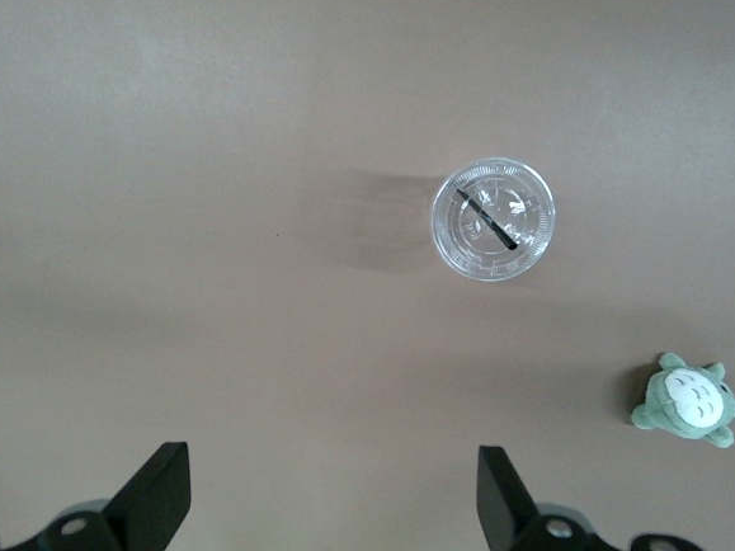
How far does the camera sit from the point at column 607, row 62? In mm, please.
Answer: about 493 millimetres
What depth does the camera see the point at column 353, row 512 at? In mm, please.
Answer: about 614 millimetres
How far apart are the point at column 621, row 314 and the point at column 353, row 512 in real space, point to point? In mm, please.
Answer: about 402 millimetres
Distance between the point at column 178, row 428 and the point at column 559, row 75 please
In mm, please.
Answer: about 580 millimetres
